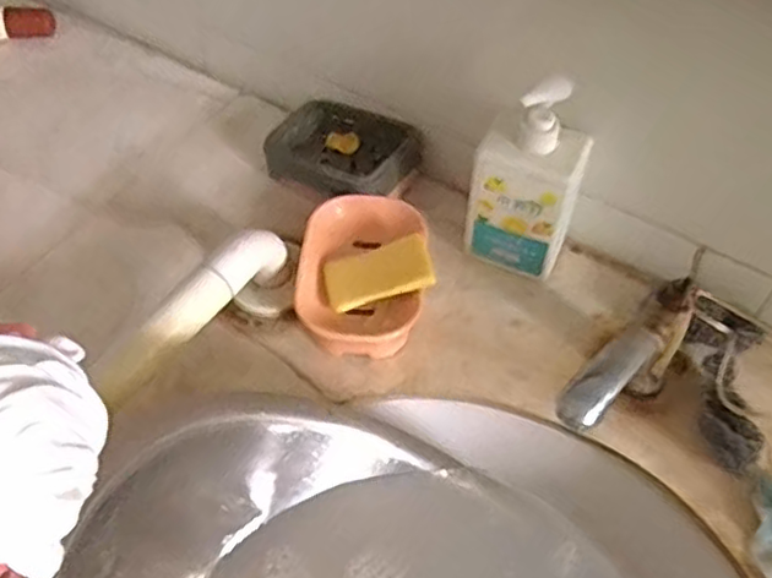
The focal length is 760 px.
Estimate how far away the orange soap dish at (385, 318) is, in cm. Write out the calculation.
Opposite edges: (360, 194), (360, 355)
True span ≈ 13.3 cm
Span in pixels = 355 − 194 = 161 px
Distance = focal length × true span ÷ span in pixels = 760 × 13.3 ÷ 161 = 62.8 cm
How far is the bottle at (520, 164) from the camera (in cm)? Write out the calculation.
Opposite edges: (556, 75), (500, 266)
True span ≈ 15.7 cm
Span in pixels = √((556 − 500)² + (266 − 75)²) = 199 px
Distance = focal length × true span ÷ span in pixels = 760 × 15.7 ÷ 199 = 60.0 cm
